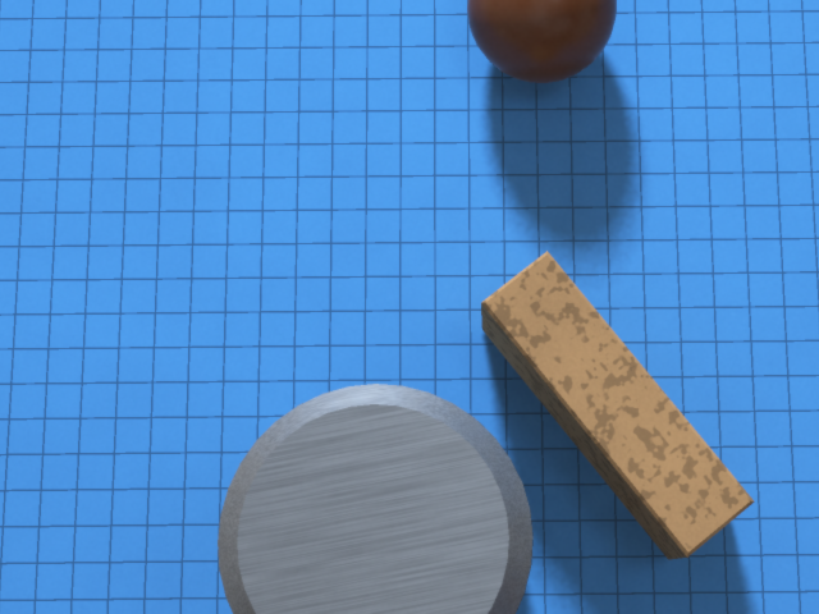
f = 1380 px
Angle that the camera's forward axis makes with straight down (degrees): 12
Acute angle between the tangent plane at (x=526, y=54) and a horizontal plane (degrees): 63
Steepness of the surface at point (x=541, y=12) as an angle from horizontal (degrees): 26
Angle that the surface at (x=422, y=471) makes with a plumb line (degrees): 90
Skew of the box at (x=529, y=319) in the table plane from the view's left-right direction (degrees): 52
